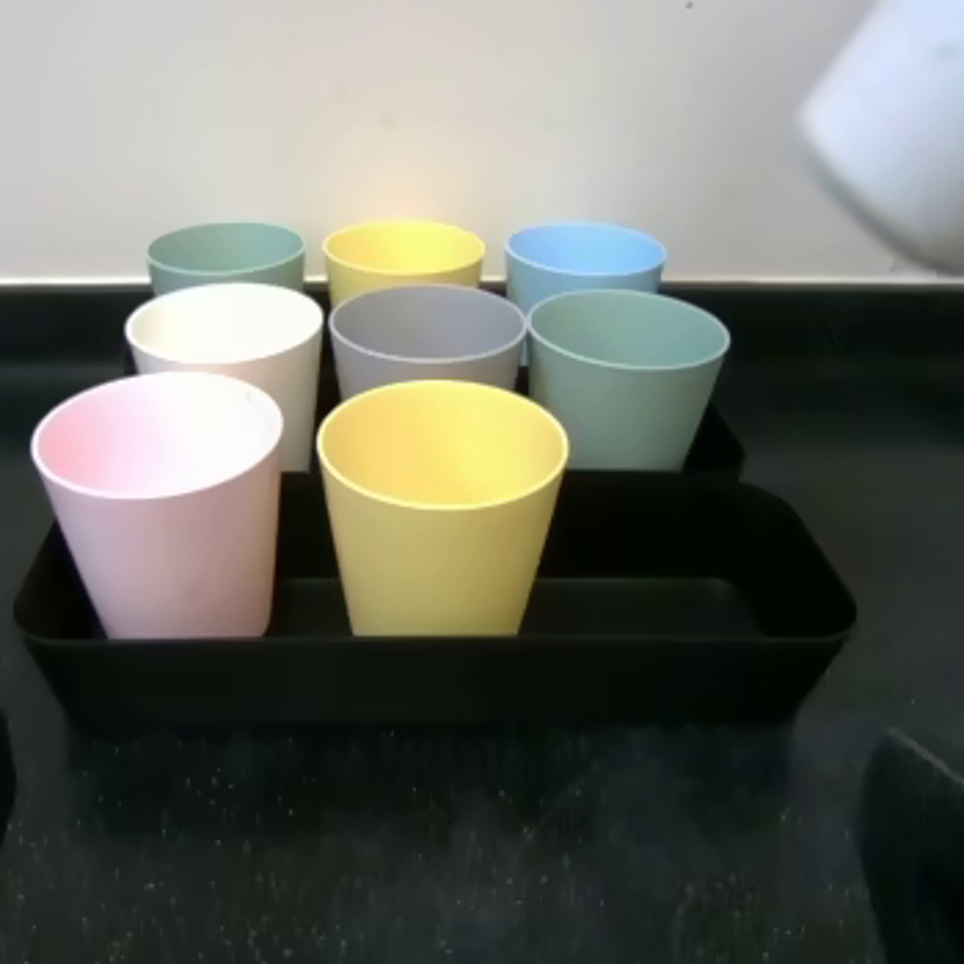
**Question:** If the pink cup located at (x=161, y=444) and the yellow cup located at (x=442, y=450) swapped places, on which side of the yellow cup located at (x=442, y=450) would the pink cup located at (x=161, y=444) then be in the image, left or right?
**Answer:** right

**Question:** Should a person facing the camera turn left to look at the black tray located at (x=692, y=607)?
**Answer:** yes

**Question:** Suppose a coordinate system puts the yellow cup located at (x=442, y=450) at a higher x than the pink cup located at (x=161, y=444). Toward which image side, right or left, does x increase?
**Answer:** right

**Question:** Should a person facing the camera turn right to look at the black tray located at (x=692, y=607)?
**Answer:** no

